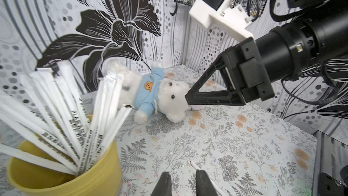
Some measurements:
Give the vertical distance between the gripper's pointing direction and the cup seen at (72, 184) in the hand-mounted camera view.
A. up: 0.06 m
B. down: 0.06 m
B
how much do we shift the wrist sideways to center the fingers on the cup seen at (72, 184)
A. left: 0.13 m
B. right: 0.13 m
A
